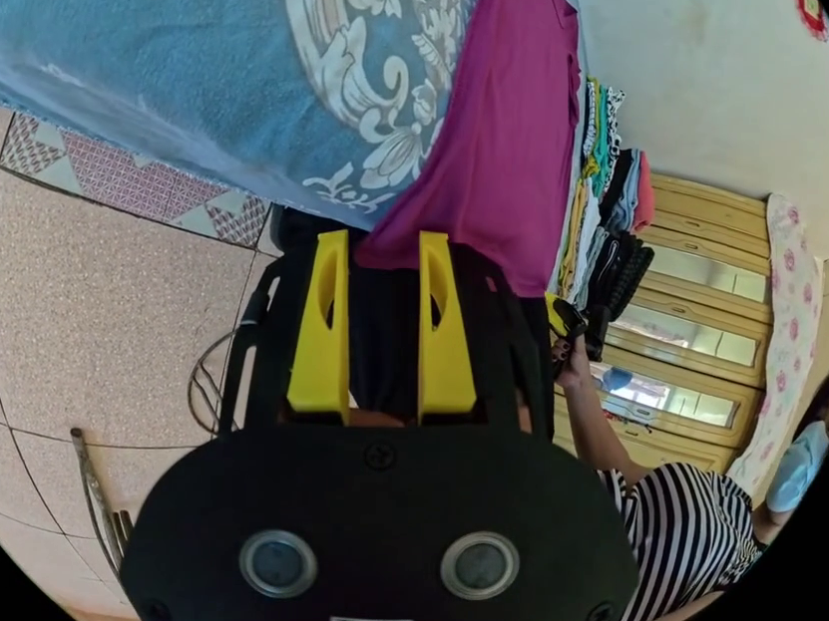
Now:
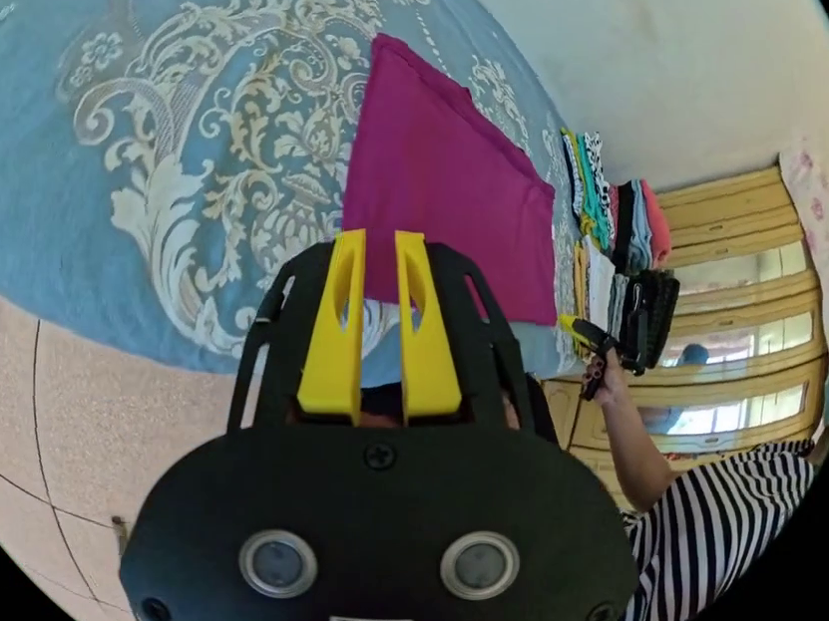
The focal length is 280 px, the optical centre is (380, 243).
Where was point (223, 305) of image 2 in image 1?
[374, 38]
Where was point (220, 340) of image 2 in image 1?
[355, 93]
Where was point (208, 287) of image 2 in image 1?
[359, 4]
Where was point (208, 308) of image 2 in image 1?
[354, 31]
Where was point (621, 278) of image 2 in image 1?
[602, 231]
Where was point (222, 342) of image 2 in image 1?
[357, 98]
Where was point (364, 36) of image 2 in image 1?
out of view
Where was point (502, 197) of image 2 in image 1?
[556, 101]
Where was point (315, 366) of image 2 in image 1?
moved
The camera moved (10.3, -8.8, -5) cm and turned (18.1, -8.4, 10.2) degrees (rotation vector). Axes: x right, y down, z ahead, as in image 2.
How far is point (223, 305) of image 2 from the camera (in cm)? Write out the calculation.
Same point in image 1: (374, 38)
Lens distortion: too large to triangulate
Depth ≈ 16.4 cm
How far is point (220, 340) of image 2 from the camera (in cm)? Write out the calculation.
Same point in image 1: (355, 93)
Lens distortion: too large to triangulate
Depth ≈ 16.1 cm
